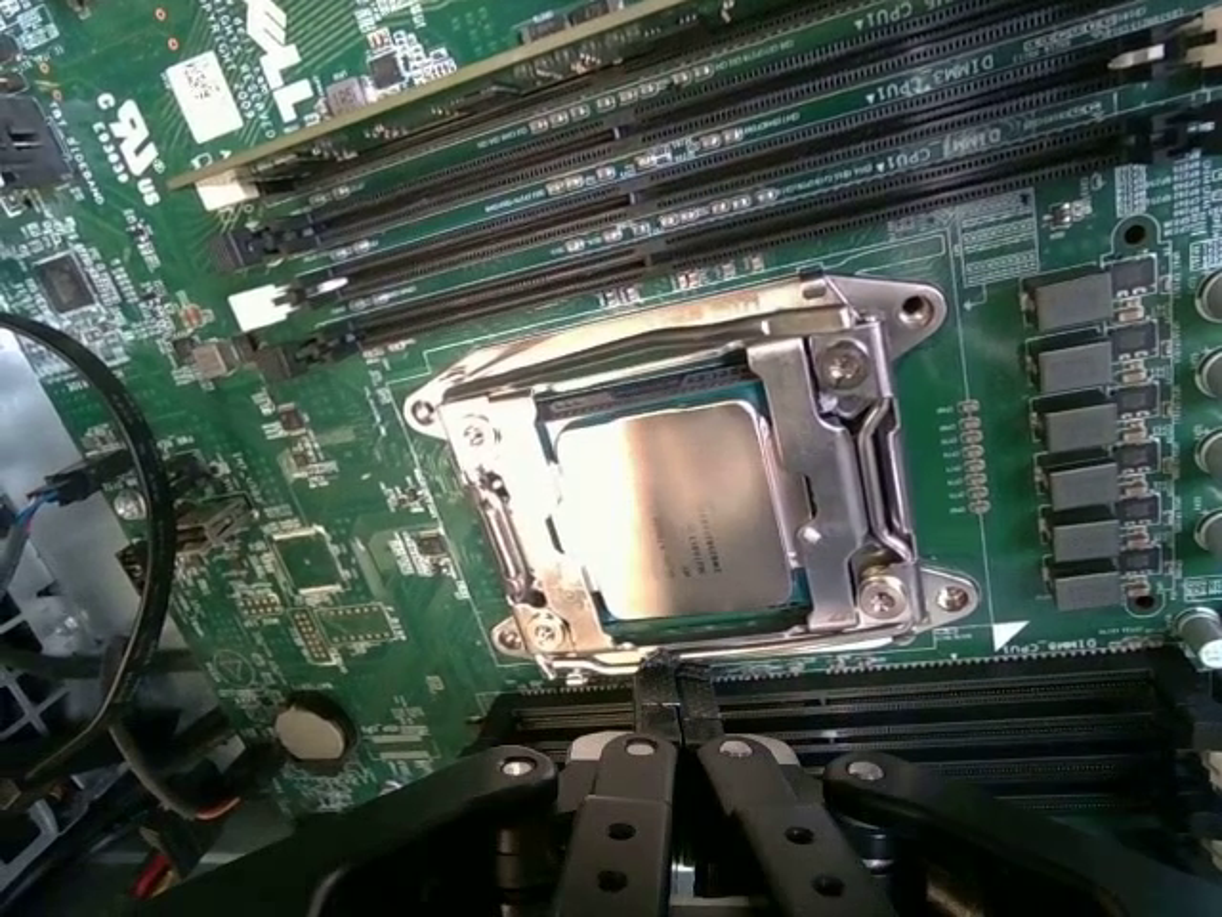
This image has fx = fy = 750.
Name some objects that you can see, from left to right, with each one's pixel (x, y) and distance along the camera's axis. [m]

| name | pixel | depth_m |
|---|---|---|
| black cable | [27, 661] | 0.222 |
| black square chip | [62, 277] | 0.163 |
| black cable | [132, 426] | 0.152 |
| green motherboard | [277, 224] | 0.131 |
| black square chip | [386, 71] | 0.129 |
| metal CPU socket bracket | [821, 352] | 0.126 |
| silver cylindrical capacitor | [1209, 369] | 0.117 |
| silver cylindrical capacitor | [1209, 447] | 0.122 |
| silver cylindrical capacitor | [1209, 526] | 0.127 |

